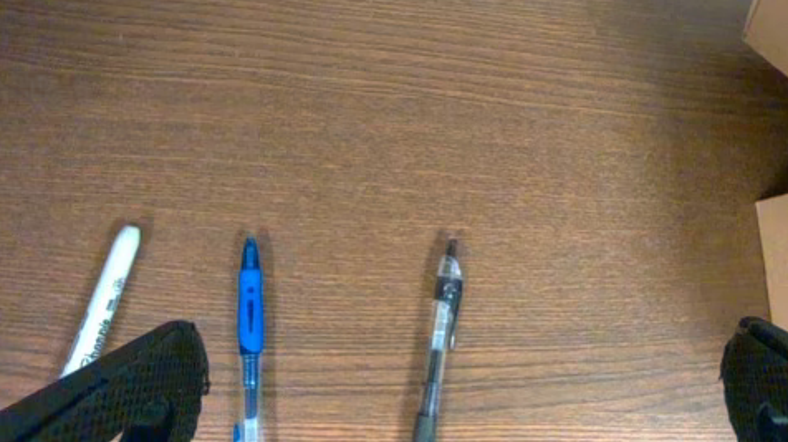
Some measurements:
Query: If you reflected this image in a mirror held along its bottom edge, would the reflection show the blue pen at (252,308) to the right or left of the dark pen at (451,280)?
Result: Left.
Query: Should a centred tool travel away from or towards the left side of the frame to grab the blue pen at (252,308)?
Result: Towards.
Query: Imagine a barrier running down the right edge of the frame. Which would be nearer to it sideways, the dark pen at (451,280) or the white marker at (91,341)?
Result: The dark pen.
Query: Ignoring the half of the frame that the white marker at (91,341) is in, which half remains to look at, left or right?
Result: Right.
